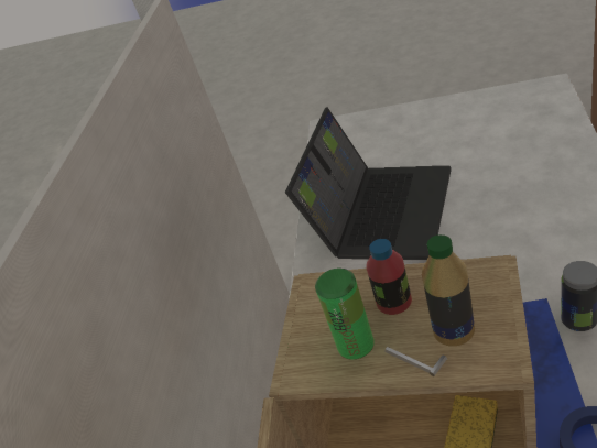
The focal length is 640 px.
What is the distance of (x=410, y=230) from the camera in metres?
1.42

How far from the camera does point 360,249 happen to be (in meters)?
1.41

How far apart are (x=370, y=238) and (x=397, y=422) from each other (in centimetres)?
48.1

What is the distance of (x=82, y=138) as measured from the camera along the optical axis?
3.976 ft

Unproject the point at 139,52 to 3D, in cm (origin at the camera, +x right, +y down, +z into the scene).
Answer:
(-36.3, -39.4, 151.0)

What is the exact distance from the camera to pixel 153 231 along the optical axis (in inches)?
56.20

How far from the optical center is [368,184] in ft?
5.20

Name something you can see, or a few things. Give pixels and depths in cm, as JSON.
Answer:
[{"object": "bottle", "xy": [388, 279], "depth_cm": 86.5}, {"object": "can", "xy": [345, 313], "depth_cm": 80.5}, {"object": "sponge", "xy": [470, 430], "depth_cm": 98.1}, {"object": "laptop", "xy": [366, 197], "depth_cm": 154.8}]

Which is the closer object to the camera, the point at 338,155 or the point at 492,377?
the point at 492,377

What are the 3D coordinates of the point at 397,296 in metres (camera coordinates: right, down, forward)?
(0.140, 0.103, 0.889)

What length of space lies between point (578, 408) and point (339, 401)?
1.320 ft

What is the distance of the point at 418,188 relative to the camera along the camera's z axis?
152.1 cm

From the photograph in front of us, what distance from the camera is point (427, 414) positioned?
3.452ft

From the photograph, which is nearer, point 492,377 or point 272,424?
point 492,377

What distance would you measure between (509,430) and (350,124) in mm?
1074

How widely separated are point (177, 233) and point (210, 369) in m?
0.35

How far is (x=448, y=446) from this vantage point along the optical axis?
972 mm
